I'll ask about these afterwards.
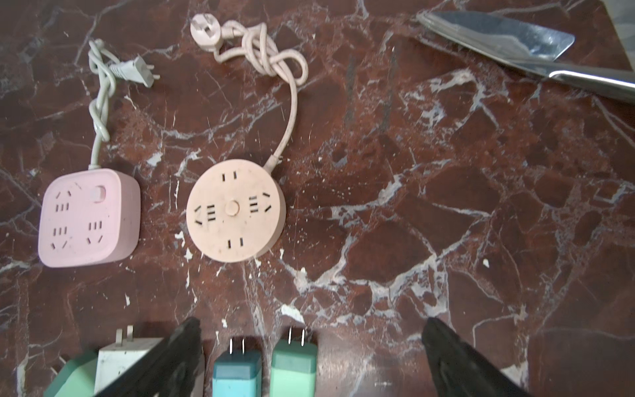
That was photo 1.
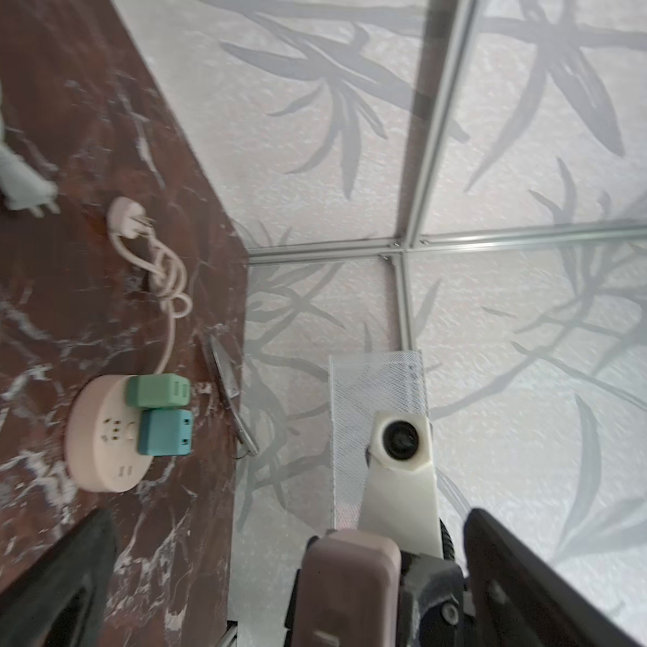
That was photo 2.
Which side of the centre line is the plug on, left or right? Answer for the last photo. Left.
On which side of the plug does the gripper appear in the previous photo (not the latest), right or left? Right.
